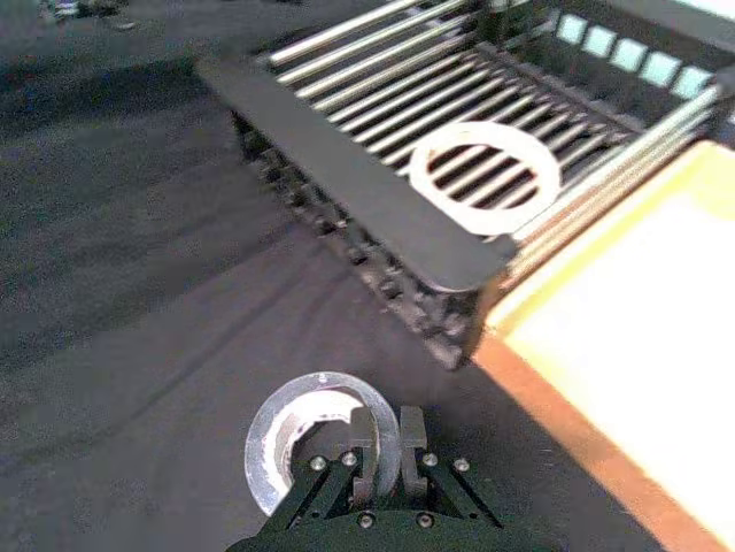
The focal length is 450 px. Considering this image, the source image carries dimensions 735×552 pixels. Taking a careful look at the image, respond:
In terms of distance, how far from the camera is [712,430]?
0.689 feet

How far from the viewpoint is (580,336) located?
0.789ft

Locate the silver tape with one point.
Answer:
[267, 424]

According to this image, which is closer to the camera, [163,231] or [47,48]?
[163,231]

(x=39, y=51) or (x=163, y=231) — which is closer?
(x=163, y=231)

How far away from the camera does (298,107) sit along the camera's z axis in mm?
230

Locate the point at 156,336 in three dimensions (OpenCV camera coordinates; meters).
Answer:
(-0.122, 0.030, 0.256)

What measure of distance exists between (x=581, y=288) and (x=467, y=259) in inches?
4.96

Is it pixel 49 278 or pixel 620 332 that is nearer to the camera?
pixel 620 332

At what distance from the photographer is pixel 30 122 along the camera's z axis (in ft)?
1.266

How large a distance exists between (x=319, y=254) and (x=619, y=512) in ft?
0.666

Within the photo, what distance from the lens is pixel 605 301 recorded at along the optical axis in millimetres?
252

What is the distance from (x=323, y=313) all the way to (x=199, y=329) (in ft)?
0.234

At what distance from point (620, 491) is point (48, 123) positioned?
0.485 metres

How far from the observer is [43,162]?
35.3 cm

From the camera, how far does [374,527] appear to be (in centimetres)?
11.4

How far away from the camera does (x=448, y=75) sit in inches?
14.62

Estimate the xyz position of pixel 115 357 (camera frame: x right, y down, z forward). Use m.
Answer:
(-0.142, 0.041, 0.250)
